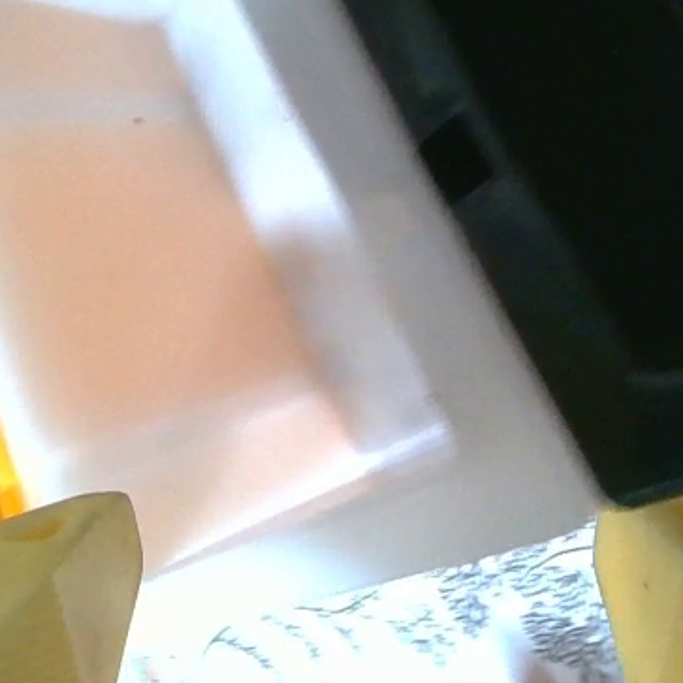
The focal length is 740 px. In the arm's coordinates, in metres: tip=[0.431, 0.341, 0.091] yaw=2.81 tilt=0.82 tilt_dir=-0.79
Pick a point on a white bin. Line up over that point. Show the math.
White bin: pixel (185, 281)
Going straight down, the gripper lands at: (612, 391)
Error right in the picture ≈ -0.095 m
Error up in the picture ≈ 0.017 m
Picture right, in the arm's axes = (cos(yaw), sin(yaw)) = (cos(2.81), sin(2.81)) = (-0.946, 0.326)
Picture up, in the arm's axes = (-sin(yaw), cos(yaw)) = (-0.326, -0.946)
Move = error right · picture right + error up · picture up = -0.095 · (-0.946, 0.326) + 0.017 · (-0.326, -0.946) = (0.084, -0.047) m
Target = tip + move = (0.431, 0.341) + (0.084, -0.047) = (0.515, 0.294) m
Distance to move = √(0.084² + (-0.047)²) = 0.096 m
Lined up already (within 0.02 m)? 0.096 ≥ 0.02, so no
